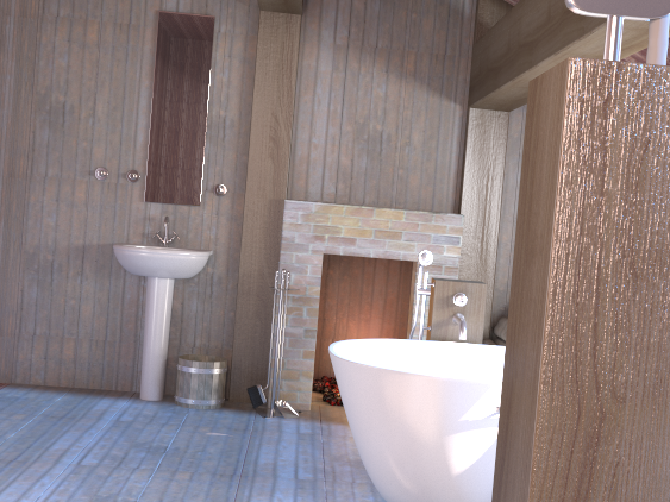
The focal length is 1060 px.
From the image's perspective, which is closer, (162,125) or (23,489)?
(23,489)

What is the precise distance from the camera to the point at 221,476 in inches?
192

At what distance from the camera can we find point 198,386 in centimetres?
637

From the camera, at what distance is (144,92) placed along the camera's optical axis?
6.70 metres

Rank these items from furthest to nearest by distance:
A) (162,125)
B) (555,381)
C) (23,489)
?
(162,125) → (23,489) → (555,381)

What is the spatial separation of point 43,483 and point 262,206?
2.59m

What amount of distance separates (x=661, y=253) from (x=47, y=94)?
589 centimetres

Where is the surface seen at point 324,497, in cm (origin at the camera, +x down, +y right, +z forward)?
(108, -5, 463)

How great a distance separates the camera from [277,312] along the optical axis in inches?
258

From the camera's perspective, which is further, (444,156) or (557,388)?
(444,156)

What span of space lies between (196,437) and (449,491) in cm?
185

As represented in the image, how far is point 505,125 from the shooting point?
6675 millimetres

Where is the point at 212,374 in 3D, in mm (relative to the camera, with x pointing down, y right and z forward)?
(742, -736, 6395)

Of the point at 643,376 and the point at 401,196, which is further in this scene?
the point at 401,196

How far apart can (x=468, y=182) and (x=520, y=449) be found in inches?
211

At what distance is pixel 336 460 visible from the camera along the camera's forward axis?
5.33 meters

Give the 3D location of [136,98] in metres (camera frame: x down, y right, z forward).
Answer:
(-0.96, -1.25, 6.70)

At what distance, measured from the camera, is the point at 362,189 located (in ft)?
22.2

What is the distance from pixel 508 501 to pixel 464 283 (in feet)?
12.7

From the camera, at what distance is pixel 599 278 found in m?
1.31

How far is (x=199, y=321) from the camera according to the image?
22.2 ft

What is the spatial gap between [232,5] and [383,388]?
337 cm

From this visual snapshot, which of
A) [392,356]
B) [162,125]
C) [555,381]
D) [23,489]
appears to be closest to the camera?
[555,381]
